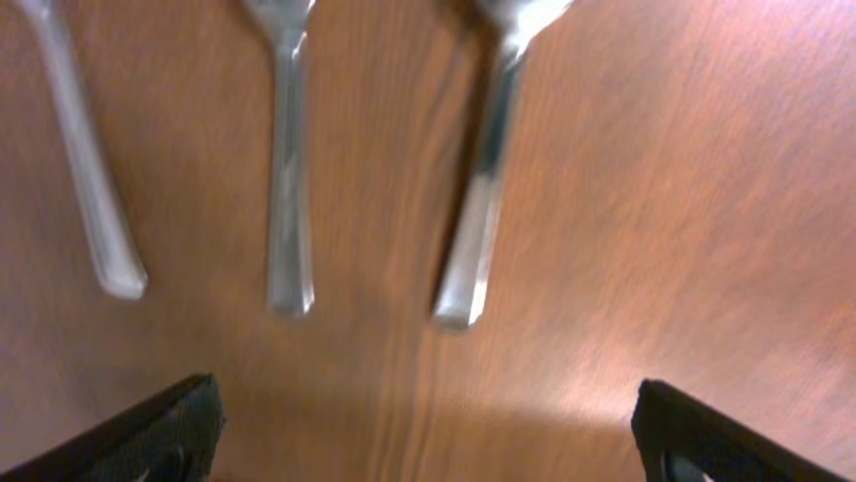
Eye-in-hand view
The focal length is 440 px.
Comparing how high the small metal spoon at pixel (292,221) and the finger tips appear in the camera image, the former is higher.
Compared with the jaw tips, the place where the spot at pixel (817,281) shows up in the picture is higher.
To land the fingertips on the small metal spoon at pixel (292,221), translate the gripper 0.056 m to the left, 0.002 m up and 0.098 m forward.
